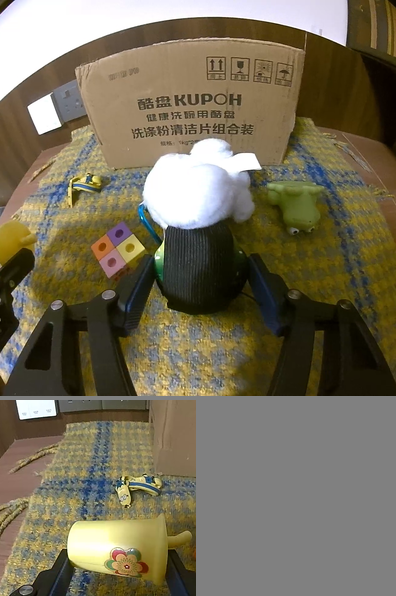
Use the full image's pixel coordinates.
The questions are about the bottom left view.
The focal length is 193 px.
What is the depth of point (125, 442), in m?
0.33
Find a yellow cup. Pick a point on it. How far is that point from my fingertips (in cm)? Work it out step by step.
Where the fingertips would meet: pixel (117, 554), depth: about 13.1 cm
Yellow cup: pixel (117, 546), depth: about 9.7 cm
Forward = object depth - fingertip depth = 9.7 - 13.1 = -3.4 cm
Right of the fingertips: about 0.0 cm
Down from the fingertips: about -1.4 cm
Distance = sqrt(forward^2 + right^2 + down^2) = sqrt((-3.4)^2 + 0.0^2 + (-1.4)^2) = 3.7 cm
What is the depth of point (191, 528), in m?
0.20
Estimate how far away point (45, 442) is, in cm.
36.9
